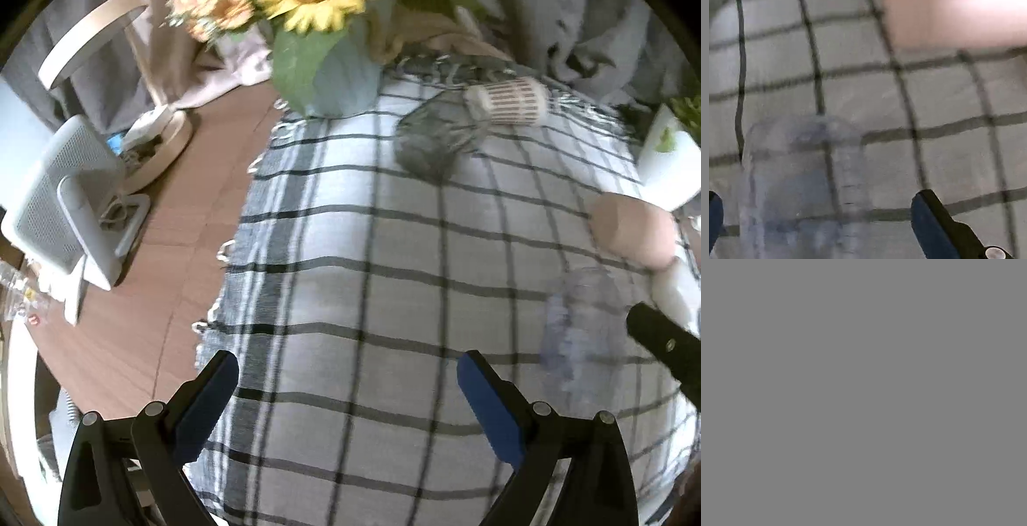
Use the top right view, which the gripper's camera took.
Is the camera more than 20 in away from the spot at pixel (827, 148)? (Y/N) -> N
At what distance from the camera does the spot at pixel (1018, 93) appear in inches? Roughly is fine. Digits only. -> 8
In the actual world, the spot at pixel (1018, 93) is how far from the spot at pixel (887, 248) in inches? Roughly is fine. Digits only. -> 6
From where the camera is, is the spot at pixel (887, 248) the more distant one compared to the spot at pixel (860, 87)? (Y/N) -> N
